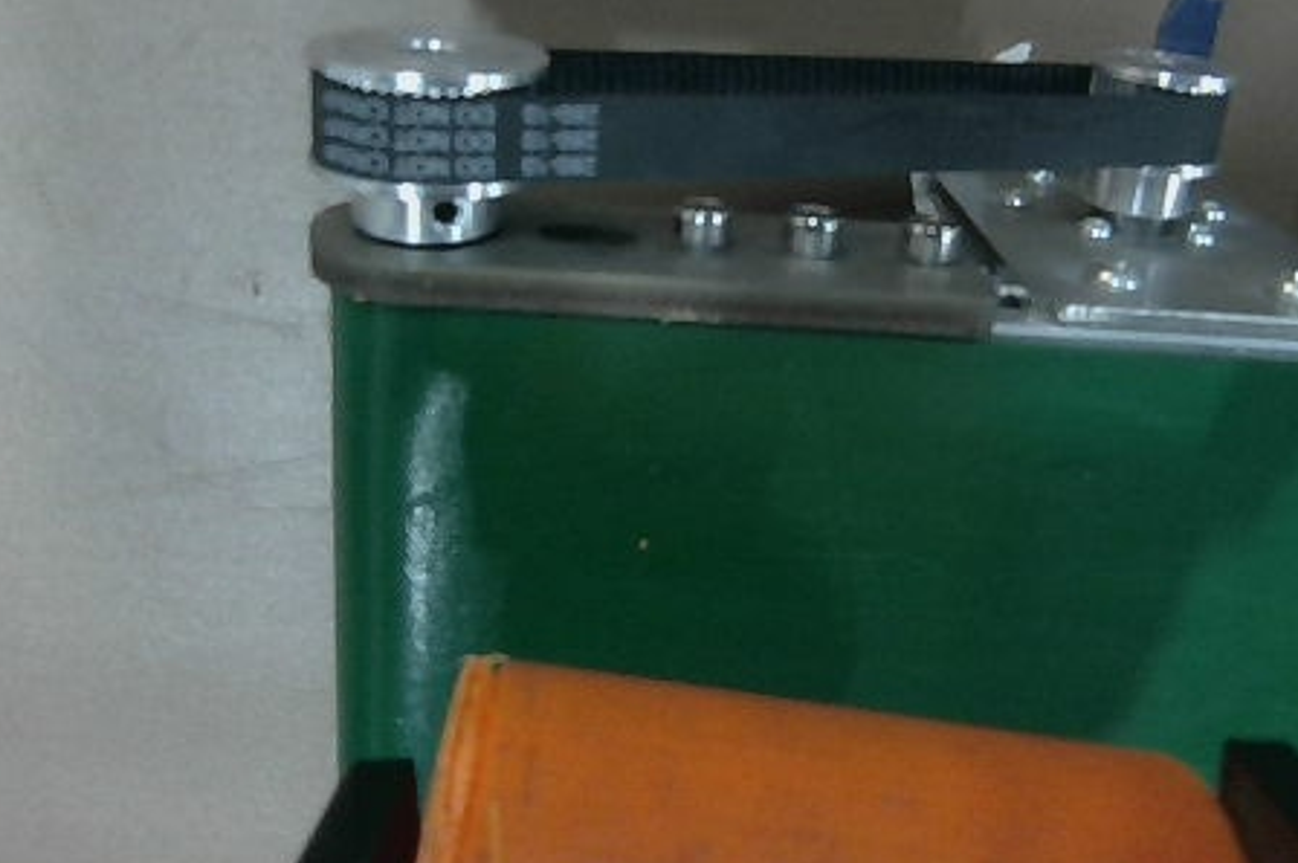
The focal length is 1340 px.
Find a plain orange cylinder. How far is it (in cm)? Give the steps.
Position in the image: (633, 835)
Endpoints: (427, 825), (1227, 825)
Apparent size = 1227 - 427 = 800 px
Real size: about 8.1 cm
Depth = focal length * real size / apparent size = 1340 * 8.1 / 800 = 13.6 cm
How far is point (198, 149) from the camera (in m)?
0.22
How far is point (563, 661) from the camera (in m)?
0.17
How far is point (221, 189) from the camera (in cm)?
22.4
